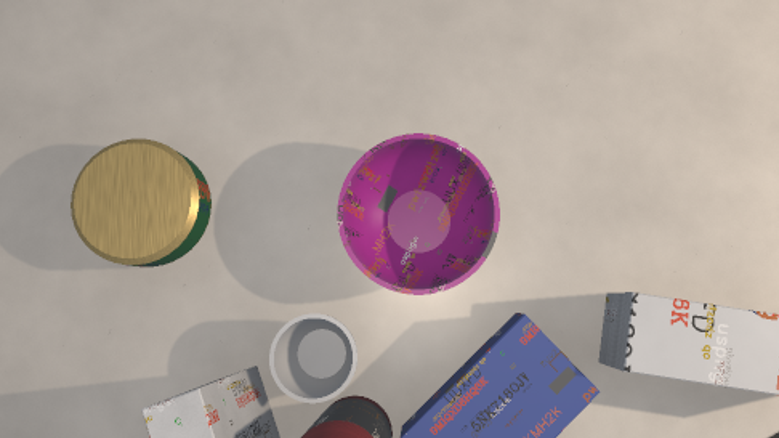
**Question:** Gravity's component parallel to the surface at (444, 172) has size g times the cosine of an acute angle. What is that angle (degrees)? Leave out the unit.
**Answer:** 41

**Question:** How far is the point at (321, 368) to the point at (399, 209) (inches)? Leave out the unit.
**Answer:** 4.8

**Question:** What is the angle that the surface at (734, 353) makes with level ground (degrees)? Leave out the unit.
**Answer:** 0

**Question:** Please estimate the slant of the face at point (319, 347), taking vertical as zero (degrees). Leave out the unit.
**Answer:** 90

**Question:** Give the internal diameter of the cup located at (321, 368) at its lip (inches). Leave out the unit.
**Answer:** 2.0

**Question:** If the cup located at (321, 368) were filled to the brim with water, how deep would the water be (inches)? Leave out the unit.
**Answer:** 1.5

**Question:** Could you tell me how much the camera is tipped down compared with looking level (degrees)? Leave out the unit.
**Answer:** 83

